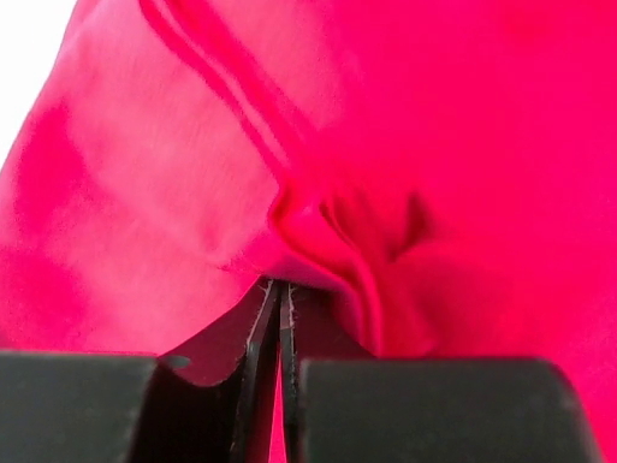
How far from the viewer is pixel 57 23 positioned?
0.160 meters

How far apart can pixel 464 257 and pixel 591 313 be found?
0.033 meters

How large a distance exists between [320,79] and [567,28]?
59 millimetres

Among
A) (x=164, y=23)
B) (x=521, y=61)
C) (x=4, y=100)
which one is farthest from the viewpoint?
(x=4, y=100)

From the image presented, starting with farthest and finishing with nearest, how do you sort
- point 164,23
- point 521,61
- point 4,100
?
point 4,100, point 164,23, point 521,61

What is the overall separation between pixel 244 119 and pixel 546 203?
3.19 inches

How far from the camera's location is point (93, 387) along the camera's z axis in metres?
0.032

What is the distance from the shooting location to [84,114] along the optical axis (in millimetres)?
149

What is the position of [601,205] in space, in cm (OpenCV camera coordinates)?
(7.0, -0.6, 11.2)

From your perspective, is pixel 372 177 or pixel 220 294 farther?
pixel 220 294

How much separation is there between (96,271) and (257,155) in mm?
74

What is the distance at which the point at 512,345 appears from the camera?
0.123 m

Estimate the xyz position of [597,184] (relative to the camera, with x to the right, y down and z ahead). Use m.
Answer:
(0.069, -0.011, 0.111)

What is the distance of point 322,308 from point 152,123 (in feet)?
0.261

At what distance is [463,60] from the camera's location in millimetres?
113

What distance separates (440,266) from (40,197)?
0.133 metres

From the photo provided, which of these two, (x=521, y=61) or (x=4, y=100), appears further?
(x=4, y=100)

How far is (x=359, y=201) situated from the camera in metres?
0.124

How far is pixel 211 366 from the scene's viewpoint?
0.235 feet

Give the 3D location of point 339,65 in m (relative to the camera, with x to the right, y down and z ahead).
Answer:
(0.008, -0.043, 0.120)

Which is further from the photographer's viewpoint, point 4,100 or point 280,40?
point 4,100

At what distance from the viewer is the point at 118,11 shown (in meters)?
0.137

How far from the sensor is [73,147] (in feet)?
0.503
